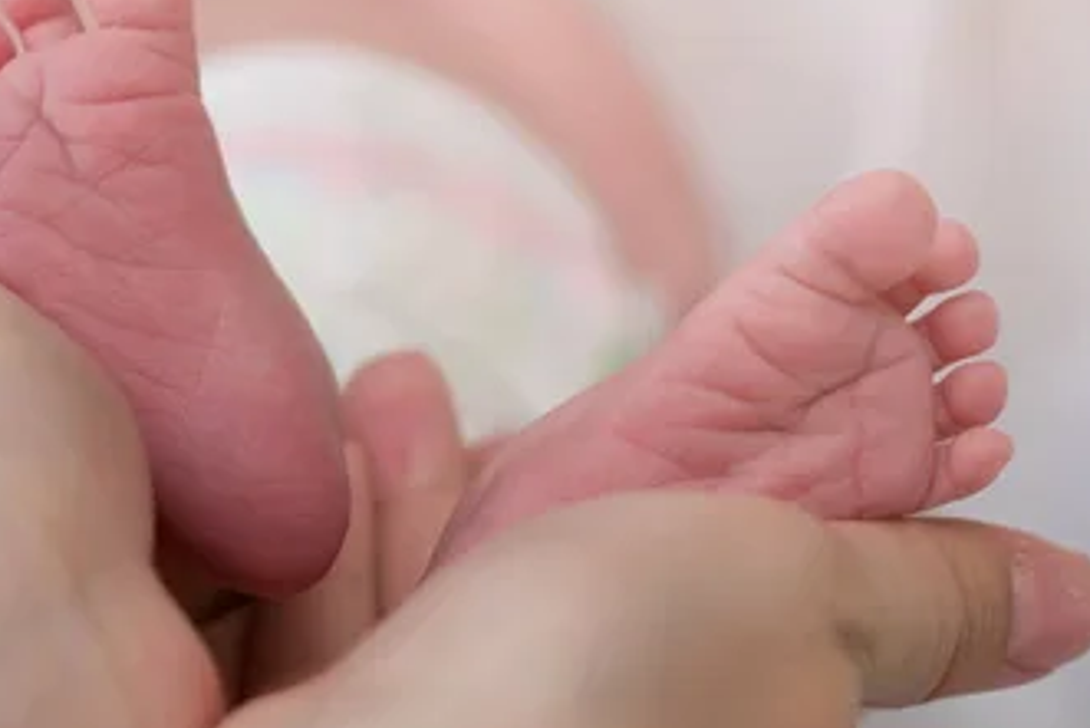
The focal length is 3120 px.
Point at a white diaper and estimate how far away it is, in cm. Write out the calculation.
Position in the image: (426, 228)
Opposite edges: (205, 60), (614, 370)
Size in pixels = sqrt((614 - 205)^2 + (370 - 60)^2) = 513 px
Actual size: about 7.5 cm
Depth = focal length * actual size / size in pixels = 3120 * 7.5 / 513 = 45.6 cm
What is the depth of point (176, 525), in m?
0.40
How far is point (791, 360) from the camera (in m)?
0.38
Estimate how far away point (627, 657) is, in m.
0.34
